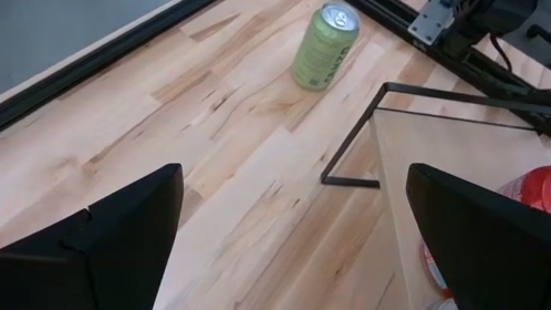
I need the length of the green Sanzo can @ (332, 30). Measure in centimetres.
13.0

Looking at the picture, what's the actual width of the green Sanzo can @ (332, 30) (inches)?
2.5

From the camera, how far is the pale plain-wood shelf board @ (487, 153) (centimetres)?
35.9

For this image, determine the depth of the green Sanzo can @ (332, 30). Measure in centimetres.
45.6

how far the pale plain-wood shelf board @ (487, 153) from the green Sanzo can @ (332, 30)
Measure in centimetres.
22.4

